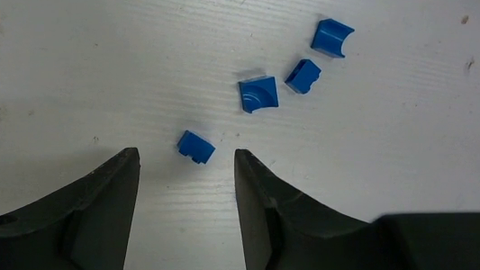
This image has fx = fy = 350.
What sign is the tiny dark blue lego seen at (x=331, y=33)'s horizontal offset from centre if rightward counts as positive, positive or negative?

positive

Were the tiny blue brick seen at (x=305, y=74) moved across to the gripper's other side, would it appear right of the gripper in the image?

no

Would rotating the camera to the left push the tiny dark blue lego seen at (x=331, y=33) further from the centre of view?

yes

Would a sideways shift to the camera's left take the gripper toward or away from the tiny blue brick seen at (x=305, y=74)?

away from

